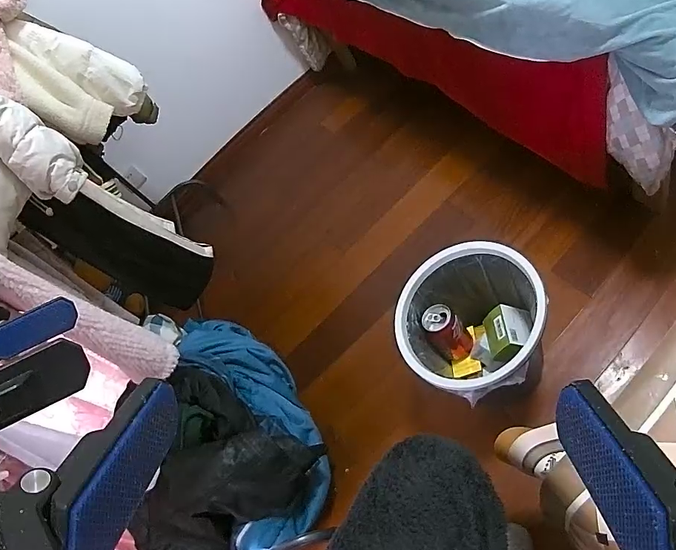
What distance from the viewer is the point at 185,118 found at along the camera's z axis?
168.8 cm

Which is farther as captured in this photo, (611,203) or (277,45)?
(277,45)

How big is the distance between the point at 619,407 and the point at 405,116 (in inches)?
49.07

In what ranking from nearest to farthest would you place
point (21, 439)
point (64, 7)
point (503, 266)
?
point (21, 439), point (503, 266), point (64, 7)

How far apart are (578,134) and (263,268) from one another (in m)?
0.966

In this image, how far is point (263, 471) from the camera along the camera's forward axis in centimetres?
75.0

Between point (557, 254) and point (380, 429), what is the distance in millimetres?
542

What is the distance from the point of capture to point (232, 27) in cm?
156.5

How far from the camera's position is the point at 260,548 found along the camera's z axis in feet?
2.432

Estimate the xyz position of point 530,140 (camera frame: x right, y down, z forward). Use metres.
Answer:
(0.439, -0.306, 0.955)

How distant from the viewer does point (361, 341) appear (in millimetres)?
1089

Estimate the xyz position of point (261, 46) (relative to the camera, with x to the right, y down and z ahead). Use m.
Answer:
(-0.320, -0.911, 1.666)

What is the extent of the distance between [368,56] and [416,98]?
45.0 cm

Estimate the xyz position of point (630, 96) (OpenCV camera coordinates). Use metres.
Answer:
(0.476, -0.288, 0.597)

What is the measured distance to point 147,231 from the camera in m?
0.925

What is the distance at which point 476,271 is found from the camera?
2.536 ft

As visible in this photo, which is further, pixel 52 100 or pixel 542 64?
pixel 52 100

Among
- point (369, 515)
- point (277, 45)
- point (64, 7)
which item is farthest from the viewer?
point (277, 45)

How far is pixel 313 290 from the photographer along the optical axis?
1.251 meters

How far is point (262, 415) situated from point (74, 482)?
849 mm

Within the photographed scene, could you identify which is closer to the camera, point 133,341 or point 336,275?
point 133,341

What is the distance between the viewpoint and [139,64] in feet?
4.835

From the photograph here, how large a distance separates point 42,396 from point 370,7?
49.14 inches
